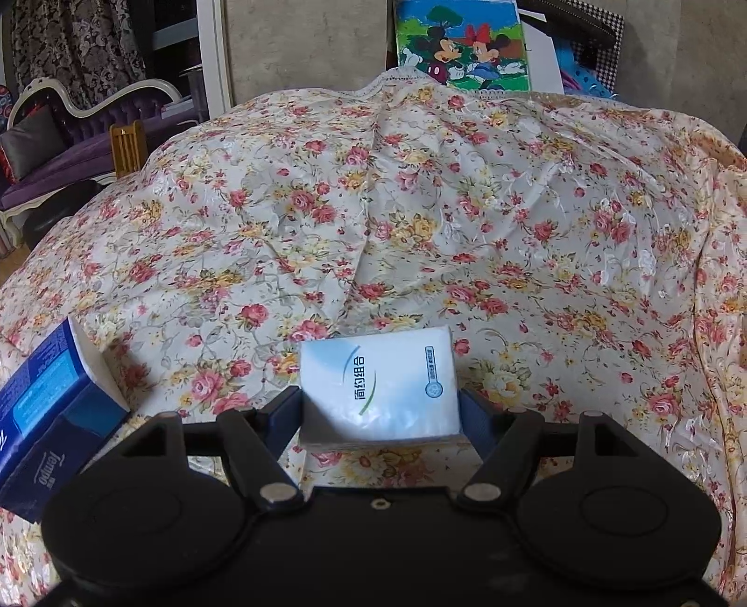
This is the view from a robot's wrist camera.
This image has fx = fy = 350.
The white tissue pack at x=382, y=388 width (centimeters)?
6
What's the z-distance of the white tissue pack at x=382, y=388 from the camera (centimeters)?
13
